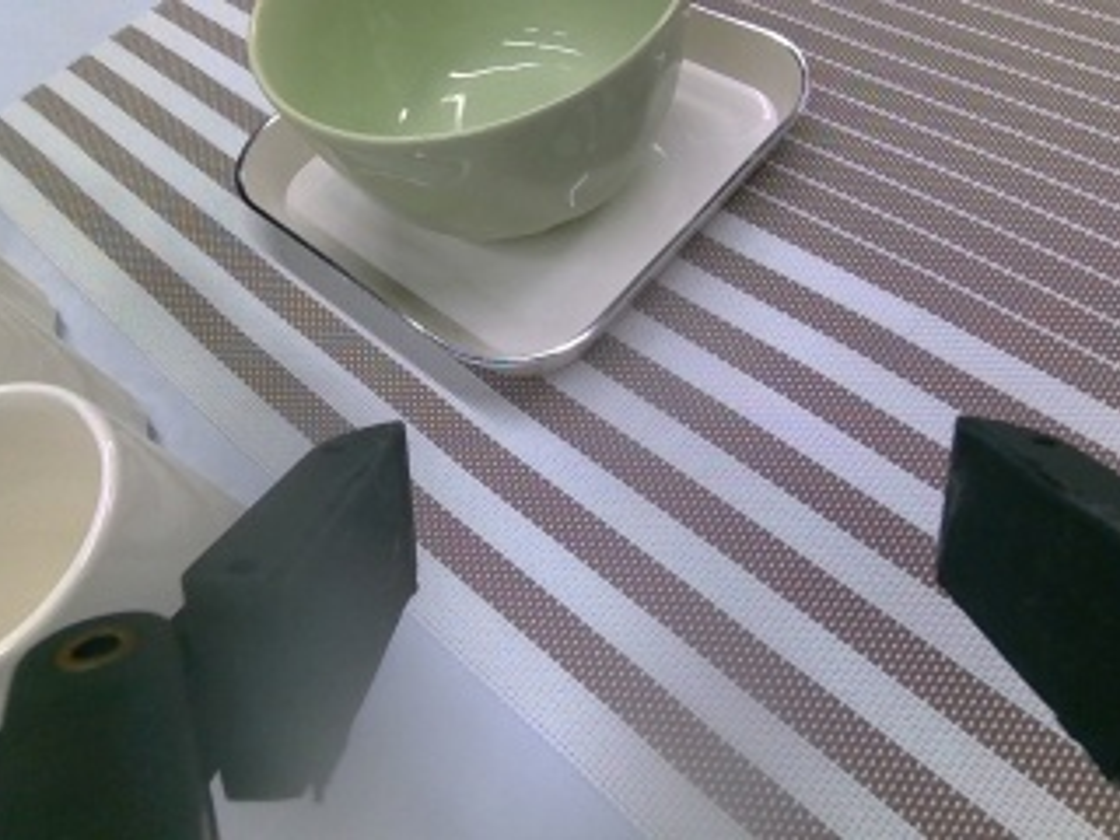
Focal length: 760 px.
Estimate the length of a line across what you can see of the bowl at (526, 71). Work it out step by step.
Actual size ≈ 9.4 cm
Edges: (288, 120), (659, 120)
Size in the image = 659 - 288 = 371 px
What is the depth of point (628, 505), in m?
0.196
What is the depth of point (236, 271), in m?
0.255
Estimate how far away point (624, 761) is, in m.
0.168
